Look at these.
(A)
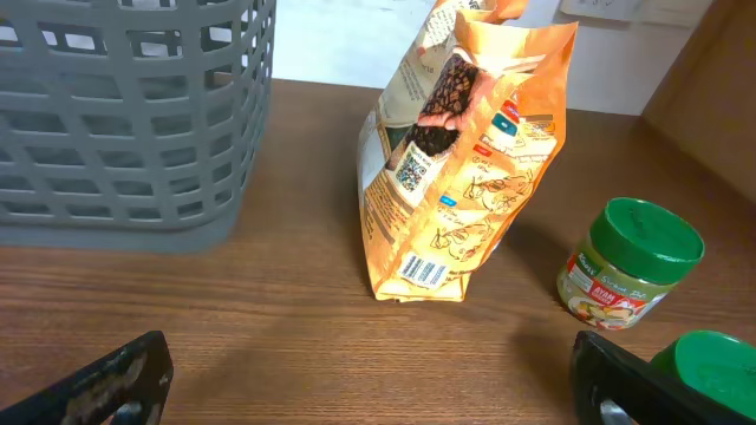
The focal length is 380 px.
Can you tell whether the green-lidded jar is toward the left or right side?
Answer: right
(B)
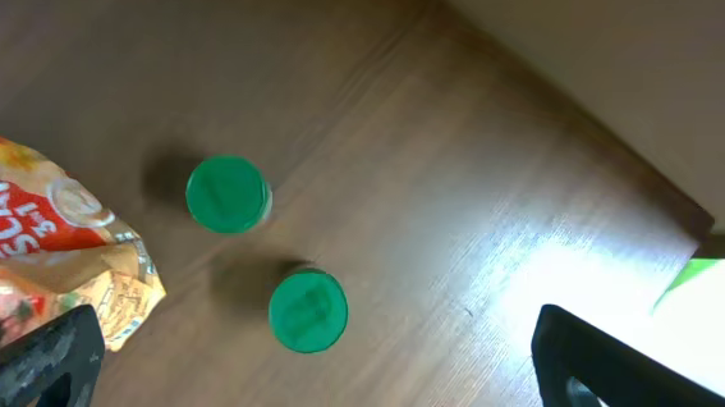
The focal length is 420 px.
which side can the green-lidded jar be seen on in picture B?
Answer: left
